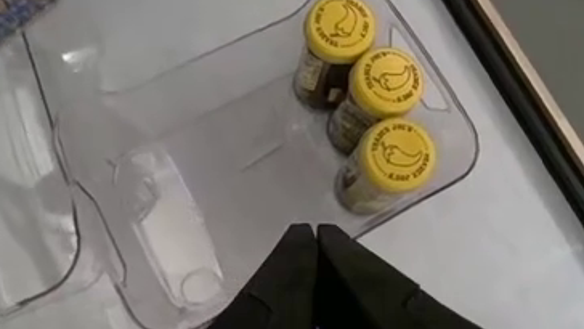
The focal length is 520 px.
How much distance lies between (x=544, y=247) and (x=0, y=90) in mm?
493

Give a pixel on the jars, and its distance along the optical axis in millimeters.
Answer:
[365,92], 351 millimeters

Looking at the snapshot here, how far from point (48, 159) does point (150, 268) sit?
0.129 m

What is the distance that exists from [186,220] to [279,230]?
0.078m

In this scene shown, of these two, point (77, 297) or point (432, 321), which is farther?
point (77, 297)

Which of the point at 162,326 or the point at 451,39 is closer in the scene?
the point at 162,326

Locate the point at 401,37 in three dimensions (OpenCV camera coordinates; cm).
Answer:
(10.3, -12.0, 49.4)

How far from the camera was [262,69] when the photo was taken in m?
0.472

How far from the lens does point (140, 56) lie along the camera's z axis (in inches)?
18.29

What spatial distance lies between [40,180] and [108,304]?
120mm

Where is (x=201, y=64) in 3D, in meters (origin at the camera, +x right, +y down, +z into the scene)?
(-0.084, -0.091, 0.468)

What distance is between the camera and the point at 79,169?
0.431 m

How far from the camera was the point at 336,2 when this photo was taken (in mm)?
369

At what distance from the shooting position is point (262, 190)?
44.2 centimetres

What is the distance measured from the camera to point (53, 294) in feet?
1.320

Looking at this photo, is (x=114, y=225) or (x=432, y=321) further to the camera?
(x=114, y=225)

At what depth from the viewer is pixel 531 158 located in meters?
0.473

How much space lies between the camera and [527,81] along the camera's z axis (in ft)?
1.568
